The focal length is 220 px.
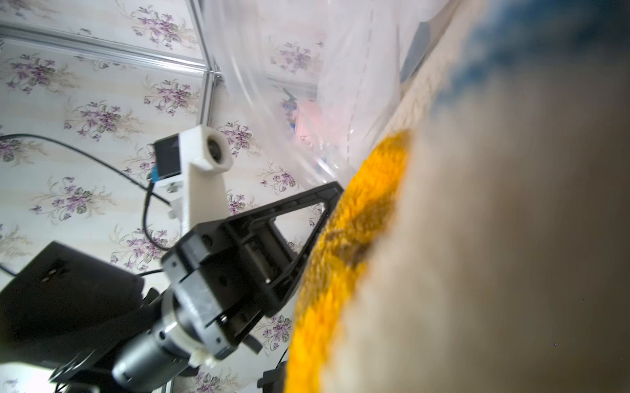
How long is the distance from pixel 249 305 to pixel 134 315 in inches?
3.46

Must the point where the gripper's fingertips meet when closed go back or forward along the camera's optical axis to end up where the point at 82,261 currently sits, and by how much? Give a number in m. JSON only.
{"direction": "forward", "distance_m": 0.047}

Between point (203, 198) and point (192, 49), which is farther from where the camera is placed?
point (192, 49)

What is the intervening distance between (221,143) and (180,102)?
0.691 metres

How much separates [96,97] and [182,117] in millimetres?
237

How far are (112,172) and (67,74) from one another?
1.031ft

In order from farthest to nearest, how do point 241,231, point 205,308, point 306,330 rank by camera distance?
point 241,231, point 205,308, point 306,330

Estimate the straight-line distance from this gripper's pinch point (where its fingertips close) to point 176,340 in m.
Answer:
0.124

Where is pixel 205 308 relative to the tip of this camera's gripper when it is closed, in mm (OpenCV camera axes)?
(-63, 9, 29)

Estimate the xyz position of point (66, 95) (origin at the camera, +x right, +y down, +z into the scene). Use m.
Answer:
(-0.732, -0.272, 0.644)

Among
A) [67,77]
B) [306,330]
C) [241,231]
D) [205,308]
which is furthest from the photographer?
[67,77]

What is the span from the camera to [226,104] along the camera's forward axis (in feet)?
2.452

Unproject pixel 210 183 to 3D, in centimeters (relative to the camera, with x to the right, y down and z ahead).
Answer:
(-8.1, -0.9, 16.9)

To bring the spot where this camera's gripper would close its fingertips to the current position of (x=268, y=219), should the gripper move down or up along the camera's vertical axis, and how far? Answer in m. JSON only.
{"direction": "up", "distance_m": 0.035}

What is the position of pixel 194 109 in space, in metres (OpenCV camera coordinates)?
(-0.401, -0.262, 0.724)

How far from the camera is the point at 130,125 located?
66.8cm

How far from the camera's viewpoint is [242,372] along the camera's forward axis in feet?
1.985

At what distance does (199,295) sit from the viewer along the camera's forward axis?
0.412 ft

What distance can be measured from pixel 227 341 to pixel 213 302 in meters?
0.021

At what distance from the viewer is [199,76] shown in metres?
0.745

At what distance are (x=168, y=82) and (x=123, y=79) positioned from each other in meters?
0.125

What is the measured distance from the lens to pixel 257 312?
0.476ft

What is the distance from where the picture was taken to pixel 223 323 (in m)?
0.126

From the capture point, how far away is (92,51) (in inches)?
26.37

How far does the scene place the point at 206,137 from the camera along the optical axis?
16.4 cm

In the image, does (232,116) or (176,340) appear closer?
(176,340)

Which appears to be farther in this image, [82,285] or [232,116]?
[232,116]
